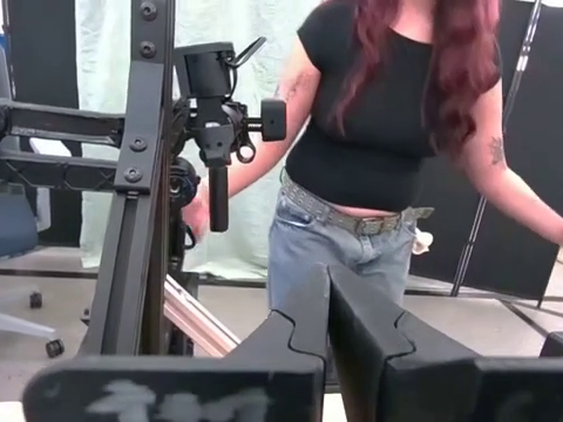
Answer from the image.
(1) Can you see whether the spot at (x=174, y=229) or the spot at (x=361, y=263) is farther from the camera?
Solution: the spot at (x=361, y=263)
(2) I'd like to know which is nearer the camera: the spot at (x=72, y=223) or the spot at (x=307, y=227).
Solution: the spot at (x=307, y=227)
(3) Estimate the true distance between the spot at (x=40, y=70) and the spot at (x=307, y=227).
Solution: 2.17 metres
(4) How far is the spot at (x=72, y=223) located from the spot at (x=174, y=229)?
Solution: 2.17 metres
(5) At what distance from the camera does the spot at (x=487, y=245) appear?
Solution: 2.45 metres
